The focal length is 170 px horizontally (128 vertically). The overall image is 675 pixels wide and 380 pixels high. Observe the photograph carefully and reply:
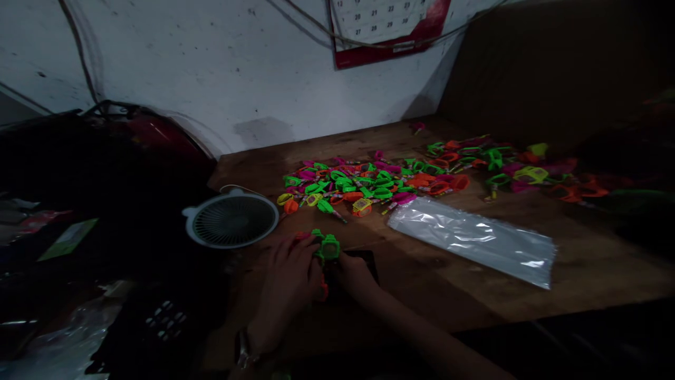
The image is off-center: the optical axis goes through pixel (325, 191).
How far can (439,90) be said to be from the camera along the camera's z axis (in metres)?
0.734

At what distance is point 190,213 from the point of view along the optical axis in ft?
1.113

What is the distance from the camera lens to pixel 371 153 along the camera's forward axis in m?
0.673

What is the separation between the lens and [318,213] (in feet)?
1.601

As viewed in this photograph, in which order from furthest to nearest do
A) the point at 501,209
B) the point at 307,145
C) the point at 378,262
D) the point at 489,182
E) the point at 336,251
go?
the point at 307,145, the point at 489,182, the point at 501,209, the point at 378,262, the point at 336,251

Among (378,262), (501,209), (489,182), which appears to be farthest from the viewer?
(489,182)

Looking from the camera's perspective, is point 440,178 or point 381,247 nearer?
point 381,247

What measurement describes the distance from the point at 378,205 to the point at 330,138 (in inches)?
21.93

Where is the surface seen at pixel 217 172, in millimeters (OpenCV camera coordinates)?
(-495, -116, 763)

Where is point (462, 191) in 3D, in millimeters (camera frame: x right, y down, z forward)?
(376, -1, 460)

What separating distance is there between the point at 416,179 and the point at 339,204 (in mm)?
244

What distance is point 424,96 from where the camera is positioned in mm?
746

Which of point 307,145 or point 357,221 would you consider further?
point 307,145

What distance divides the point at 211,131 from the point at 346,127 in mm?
627

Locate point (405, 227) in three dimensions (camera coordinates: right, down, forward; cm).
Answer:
(19.4, 11.7, 40.6)

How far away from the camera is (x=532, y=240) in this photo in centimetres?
34.3

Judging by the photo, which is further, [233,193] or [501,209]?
[501,209]

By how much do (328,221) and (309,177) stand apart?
216 millimetres

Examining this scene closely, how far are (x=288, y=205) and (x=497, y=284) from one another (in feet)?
1.594

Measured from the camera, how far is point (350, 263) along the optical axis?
29.7cm

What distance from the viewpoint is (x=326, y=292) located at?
0.865 ft

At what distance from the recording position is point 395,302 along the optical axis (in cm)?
26.3

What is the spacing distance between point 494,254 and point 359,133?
29.91 inches
